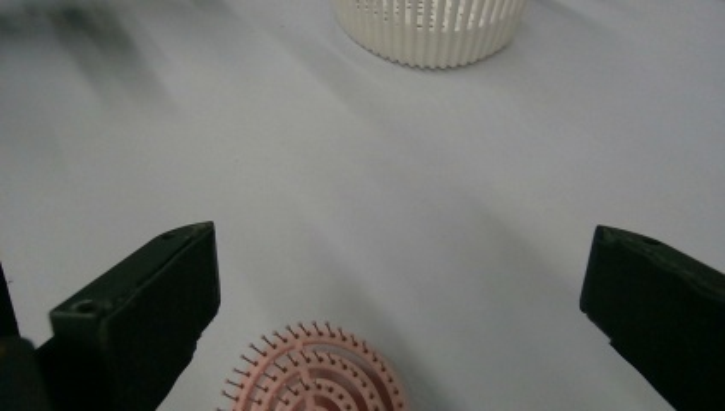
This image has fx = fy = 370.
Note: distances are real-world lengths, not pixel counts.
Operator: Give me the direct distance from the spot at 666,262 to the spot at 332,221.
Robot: 14.9 centimeters
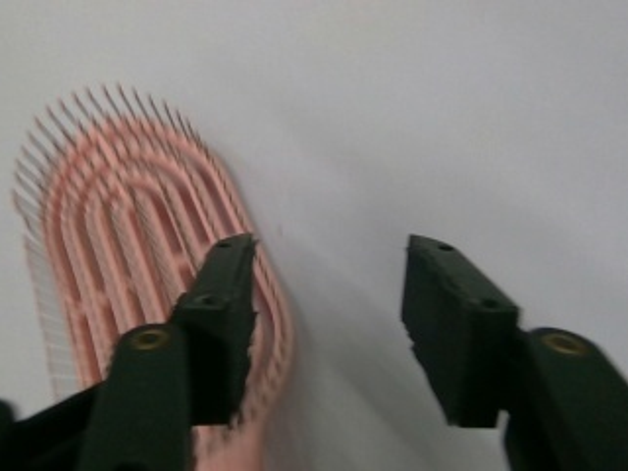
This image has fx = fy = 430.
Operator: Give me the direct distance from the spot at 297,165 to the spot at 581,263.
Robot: 10.6 centimeters
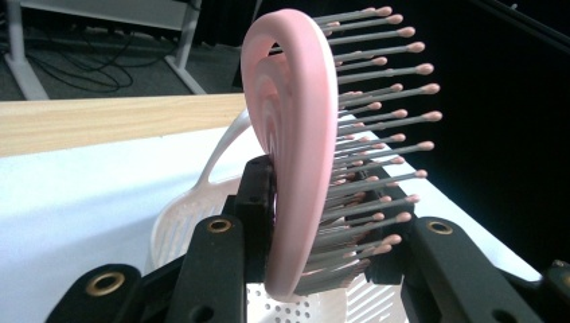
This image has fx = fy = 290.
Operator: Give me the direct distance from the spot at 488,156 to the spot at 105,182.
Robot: 122.6 centimeters
